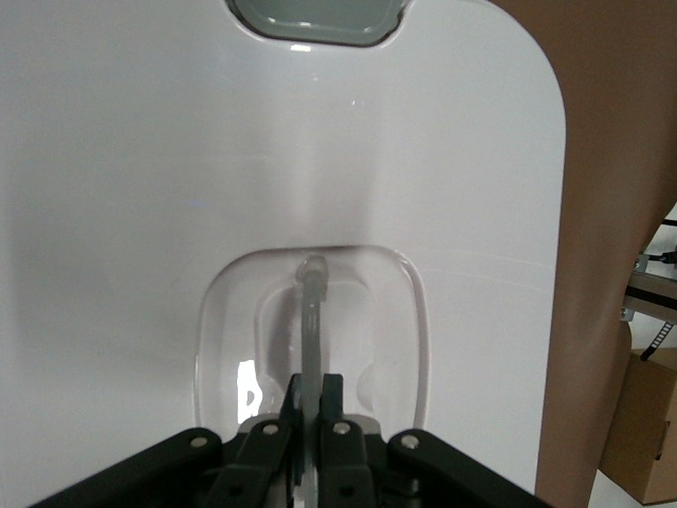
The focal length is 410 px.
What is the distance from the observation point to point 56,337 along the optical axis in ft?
0.485

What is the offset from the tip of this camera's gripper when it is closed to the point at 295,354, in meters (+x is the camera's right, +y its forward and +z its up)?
(-0.009, 0.006, 0.023)

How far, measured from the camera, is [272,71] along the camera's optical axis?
14.8 centimetres

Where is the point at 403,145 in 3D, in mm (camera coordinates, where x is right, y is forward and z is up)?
(26, 171, 47)

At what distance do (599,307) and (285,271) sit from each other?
415 mm

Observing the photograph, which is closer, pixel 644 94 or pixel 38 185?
pixel 38 185

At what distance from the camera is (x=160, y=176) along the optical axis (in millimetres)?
147

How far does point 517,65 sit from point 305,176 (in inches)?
4.07

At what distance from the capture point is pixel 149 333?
0.156 metres

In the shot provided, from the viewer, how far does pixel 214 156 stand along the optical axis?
149mm

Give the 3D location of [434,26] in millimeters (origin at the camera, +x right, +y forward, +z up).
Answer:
(37, 164, 93)

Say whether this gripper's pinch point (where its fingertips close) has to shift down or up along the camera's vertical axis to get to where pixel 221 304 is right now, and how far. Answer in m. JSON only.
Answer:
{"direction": "up", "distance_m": 0.044}

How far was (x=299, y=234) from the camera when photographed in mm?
164

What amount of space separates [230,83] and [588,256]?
1.364ft

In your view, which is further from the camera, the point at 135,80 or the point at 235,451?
the point at 135,80

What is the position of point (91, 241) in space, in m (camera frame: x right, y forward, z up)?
(-0.089, 0.145, 0.006)

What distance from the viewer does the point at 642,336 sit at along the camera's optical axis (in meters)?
0.488

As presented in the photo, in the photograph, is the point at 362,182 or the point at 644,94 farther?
the point at 644,94

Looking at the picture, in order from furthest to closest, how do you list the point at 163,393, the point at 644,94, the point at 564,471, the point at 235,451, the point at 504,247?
the point at 564,471 > the point at 644,94 > the point at 504,247 > the point at 163,393 > the point at 235,451

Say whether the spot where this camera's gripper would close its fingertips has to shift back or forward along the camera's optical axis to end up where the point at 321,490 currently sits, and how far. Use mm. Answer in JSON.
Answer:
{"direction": "back", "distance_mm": 77}

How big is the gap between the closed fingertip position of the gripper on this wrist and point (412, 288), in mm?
67

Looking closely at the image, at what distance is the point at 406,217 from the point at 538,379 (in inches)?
4.60

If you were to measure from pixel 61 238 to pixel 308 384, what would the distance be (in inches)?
3.94

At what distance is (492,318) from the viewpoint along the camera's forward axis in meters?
0.198

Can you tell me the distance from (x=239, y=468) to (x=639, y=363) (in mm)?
545

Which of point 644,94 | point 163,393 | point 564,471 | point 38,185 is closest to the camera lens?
point 38,185

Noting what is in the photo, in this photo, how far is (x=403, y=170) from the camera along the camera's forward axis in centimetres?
17.3
